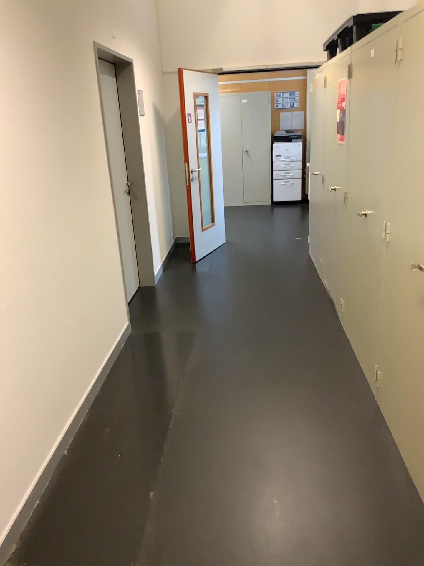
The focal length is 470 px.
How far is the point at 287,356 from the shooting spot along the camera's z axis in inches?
123

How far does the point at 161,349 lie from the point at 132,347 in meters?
0.21

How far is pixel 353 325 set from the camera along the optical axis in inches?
122

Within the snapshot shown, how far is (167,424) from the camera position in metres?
2.49

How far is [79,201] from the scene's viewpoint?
2678 millimetres

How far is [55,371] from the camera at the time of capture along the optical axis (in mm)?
2264

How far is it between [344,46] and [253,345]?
7.45ft

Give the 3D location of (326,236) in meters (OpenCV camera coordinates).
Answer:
(1.02, -0.35, 4.14)

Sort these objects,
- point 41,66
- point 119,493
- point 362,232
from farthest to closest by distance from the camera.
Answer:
1. point 362,232
2. point 41,66
3. point 119,493

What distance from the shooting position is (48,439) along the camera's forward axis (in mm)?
2203

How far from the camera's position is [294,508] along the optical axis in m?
1.90

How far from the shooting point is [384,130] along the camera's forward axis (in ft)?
7.32

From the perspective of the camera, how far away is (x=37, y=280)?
2.08 meters

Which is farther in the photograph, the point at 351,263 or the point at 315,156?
the point at 315,156

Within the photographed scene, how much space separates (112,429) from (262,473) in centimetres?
84

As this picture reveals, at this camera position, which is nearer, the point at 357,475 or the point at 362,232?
the point at 357,475

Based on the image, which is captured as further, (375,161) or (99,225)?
(99,225)

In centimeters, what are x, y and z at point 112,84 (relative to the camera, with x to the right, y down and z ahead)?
(-82, -161, 392)

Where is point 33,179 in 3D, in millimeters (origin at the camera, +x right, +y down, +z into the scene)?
(-778, -427, 2053)

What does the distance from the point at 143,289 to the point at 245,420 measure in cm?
225

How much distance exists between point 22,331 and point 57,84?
1.27 m

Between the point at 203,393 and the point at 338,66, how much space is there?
8.04 ft

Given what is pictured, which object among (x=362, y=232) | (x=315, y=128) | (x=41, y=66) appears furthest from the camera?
(x=315, y=128)
